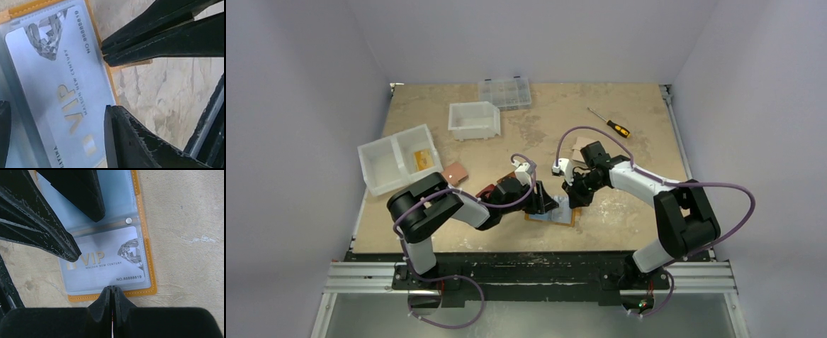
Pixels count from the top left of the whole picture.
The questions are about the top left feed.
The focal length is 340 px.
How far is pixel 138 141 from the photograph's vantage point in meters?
0.099

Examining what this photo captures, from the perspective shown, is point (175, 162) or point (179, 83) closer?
point (175, 162)

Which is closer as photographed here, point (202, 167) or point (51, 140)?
point (202, 167)

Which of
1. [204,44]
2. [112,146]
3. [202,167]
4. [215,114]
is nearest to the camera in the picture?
[202,167]

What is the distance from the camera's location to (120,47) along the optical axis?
179 millimetres

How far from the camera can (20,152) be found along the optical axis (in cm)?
15.8

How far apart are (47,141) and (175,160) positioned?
94 mm

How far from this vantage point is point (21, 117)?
159 mm

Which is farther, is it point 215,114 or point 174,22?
point 215,114

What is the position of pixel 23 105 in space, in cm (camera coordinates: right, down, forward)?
(-4.3, 1.0, 15.8)

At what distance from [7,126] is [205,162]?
25.1 cm

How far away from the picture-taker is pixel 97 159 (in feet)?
0.645

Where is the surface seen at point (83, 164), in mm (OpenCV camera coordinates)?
(-16, 44, 188)

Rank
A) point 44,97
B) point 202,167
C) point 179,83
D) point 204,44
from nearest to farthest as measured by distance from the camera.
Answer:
point 202,167 → point 204,44 → point 44,97 → point 179,83

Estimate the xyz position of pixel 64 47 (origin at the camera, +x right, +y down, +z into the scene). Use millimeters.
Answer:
(-26, -19, 175)

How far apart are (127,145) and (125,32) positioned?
0.280 ft

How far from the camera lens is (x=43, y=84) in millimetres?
165

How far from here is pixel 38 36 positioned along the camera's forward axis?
16.2 centimetres

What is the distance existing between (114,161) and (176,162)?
3.4 centimetres

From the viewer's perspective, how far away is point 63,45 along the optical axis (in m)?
0.175

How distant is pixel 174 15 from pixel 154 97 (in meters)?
0.133

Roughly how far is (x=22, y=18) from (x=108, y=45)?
1.93 inches

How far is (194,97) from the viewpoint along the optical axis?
1.116 feet
